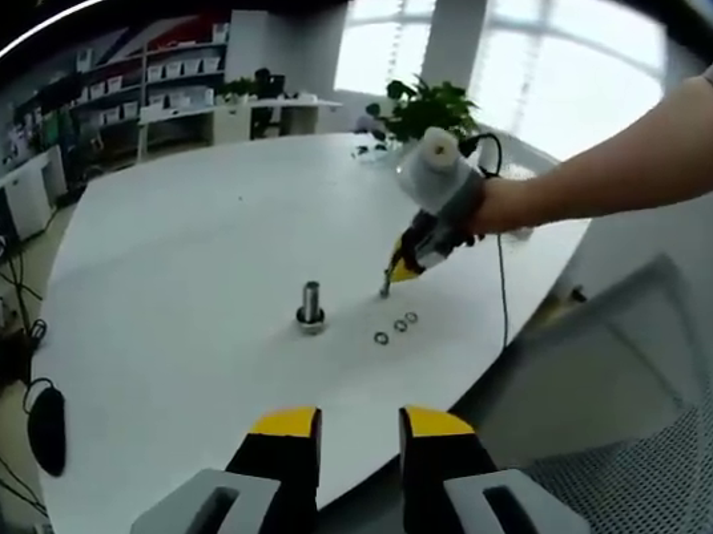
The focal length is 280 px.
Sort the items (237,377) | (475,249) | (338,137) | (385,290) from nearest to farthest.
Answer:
1. (237,377)
2. (385,290)
3. (475,249)
4. (338,137)

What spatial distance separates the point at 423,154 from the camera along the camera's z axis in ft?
0.752

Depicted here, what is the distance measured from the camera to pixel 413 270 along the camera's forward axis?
13.08 inches

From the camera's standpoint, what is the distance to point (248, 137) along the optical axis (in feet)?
8.840

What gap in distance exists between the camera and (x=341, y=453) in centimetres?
22.3

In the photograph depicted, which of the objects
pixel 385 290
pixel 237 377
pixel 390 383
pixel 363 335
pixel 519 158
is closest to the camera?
pixel 237 377

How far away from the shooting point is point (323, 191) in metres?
0.682

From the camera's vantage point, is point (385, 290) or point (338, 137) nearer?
point (385, 290)

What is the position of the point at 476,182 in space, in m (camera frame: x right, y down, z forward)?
(0.115, -0.082, 0.245)

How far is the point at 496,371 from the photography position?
0.334m

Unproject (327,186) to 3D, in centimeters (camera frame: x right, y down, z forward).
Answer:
(-7.4, -21.0, 71.4)

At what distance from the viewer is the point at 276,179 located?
2.348 feet

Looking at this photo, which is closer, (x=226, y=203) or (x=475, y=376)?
(x=475, y=376)

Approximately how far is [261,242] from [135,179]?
63.6 cm

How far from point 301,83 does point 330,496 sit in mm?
5376

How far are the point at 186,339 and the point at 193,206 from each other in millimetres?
382

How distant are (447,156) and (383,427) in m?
0.265

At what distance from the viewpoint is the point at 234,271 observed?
15.88 inches

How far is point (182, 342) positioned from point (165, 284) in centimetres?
12.2

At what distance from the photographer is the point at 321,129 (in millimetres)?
3466

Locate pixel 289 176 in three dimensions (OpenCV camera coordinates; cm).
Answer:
(-18.7, -25.7, 74.9)

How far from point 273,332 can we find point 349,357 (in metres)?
0.097

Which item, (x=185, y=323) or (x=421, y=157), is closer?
(x=421, y=157)
